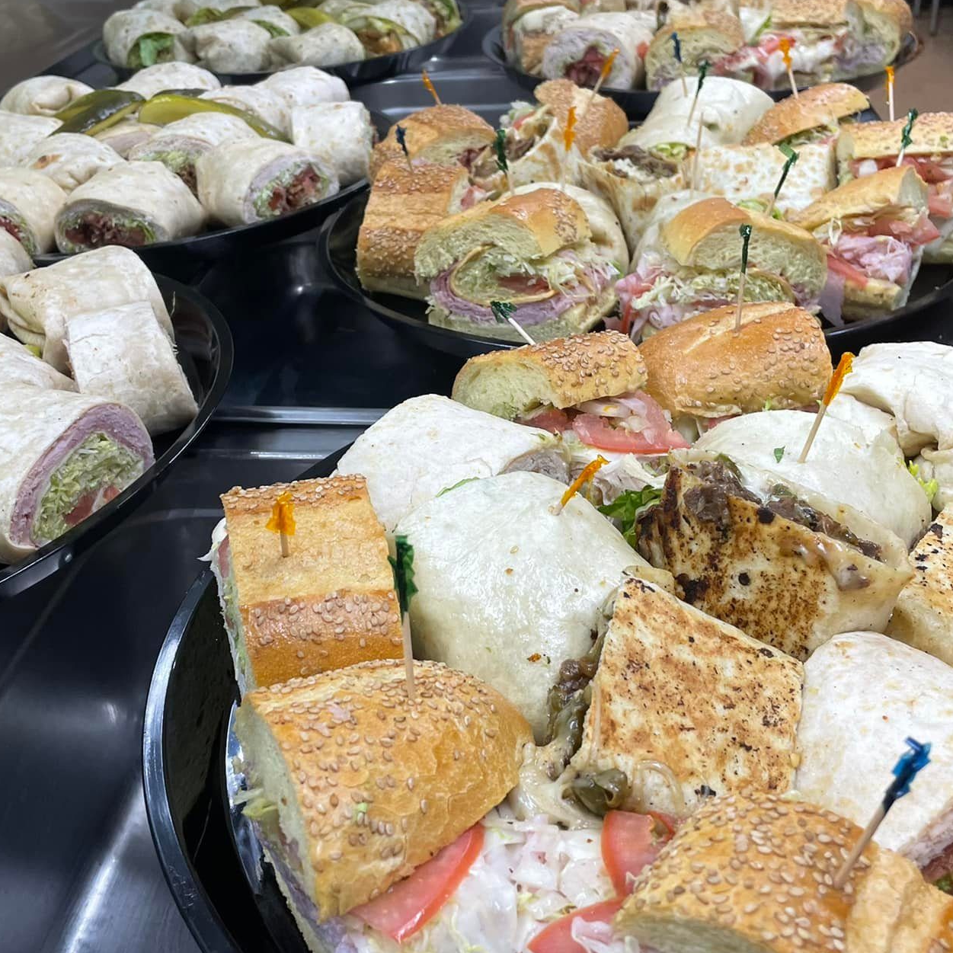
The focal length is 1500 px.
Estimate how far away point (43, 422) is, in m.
0.671
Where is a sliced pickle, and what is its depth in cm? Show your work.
Location: (194, 105)
Edges: (142, 105), (279, 135)
Span in pixels = √((279 - 142)² + (135 - 105)²) = 140 px
Real span ≈ 10.5 cm
Depth = focal length · real span / span in pixels = 1500 · 10.5 / 140 = 112.5 cm
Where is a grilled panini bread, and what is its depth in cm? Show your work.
Location: (770, 560)
Edges: (641, 513), (893, 602)
Span in pixels = √((893 - 641)² + (602 - 513)²) = 267 px
Real span ≈ 9.8 cm
Depth = focal length · real span / span in pixels = 1500 · 9.8 / 267 = 55.1 cm
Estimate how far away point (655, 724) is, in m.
0.508
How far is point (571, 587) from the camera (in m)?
0.553
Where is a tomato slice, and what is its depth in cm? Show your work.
Location: (422, 889)
Edges: (374, 929), (483, 837)
Span in pixels = √((483 - 374)² + (929 - 837)²) = 143 px
Real span ≈ 4.5 cm
Depth = focal length · real span / span in pixels = 1500 · 4.5 / 143 = 47.2 cm
